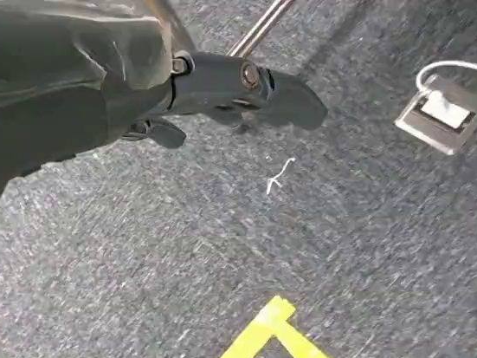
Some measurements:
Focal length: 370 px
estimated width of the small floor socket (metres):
0.058
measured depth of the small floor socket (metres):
0.327
